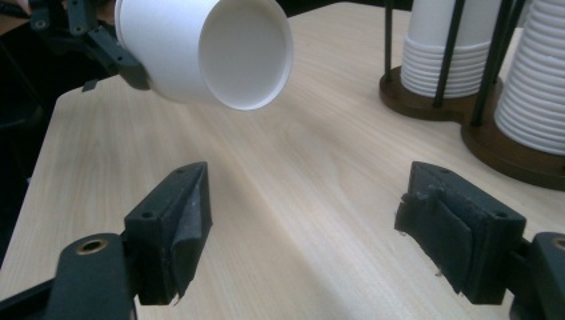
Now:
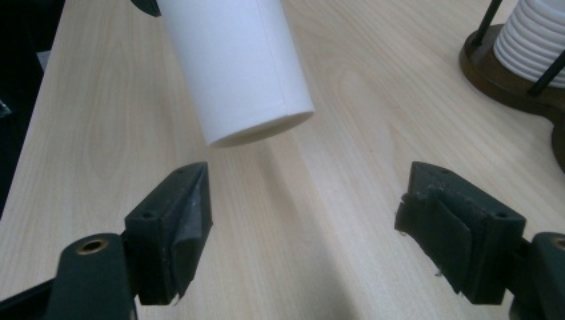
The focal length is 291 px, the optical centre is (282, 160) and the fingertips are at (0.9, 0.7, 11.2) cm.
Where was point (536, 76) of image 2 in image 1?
[433, 93]
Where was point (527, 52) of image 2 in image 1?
[420, 78]
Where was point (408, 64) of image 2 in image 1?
[340, 107]
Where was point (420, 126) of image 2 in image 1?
[356, 149]
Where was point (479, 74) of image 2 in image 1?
[395, 101]
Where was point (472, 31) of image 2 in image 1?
[383, 73]
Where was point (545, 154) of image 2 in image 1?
[459, 147]
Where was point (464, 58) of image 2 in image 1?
[381, 93]
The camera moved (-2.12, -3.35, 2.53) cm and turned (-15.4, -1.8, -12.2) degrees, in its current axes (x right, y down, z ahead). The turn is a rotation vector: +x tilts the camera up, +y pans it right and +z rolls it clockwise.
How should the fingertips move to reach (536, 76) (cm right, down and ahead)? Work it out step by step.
Same point in image 1: (433, 93)
Lens distortion: small
Corrected for the turn = (433, 93) rotated by (15.4, 1.8, 12.2) degrees = (480, 42)
Parallax in x = 480 − 536 = -56 px
Pixels from centre = 480 − 282 = 198 px
Depth = (focal length × move right − pixels from centre × move ahead) ÷ parallax = (291 × (-2.12) − 198 × 2.53) ÷ (-56) = (-616.92 − 500.94) ÷ (-56) = -1117.86 ÷ (-56) = 20.0 cm
Right of the camera ≈ 17.7 cm
Down from the camera ≈ -5.8 cm
Offset = (right, down, depth) − fingertips = (17.7, -5.8, 20.0) − (0.9, 0.7, 11.2) = (16.8, -6.5, 8.8) cm
Between the fingers? no
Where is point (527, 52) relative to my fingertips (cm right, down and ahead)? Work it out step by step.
Same point in image 1: (420, 78)
Lens distortion: small
Corrected for the turn = (420, 78) rotated by (15.4, 1.8, 12.2) degrees = (472, 21)
Parallax in x = 472 − 527 = -55 px
Pixels from centre = 472 − 282 = 190 px
Depth = (focal length × move right − pixels from centre × move ahead) ÷ parallax = (291 × (-2.12) − 190 × 2.53) ÷ (-55) = (-616.92 − 480.7) ÷ (-55) = -1097.62 ÷ (-55) = 20.0 cm
Right of the camera ≈ 17.0 cm
Down from the camera ≈ -7.5 cm
Offset = (right, down, depth) − fingertips = (17.0, -7.5, 20.0) − (0.9, 0.7, 11.2) = (16.1, -8.2, 8.8) cm
Between the fingers? no
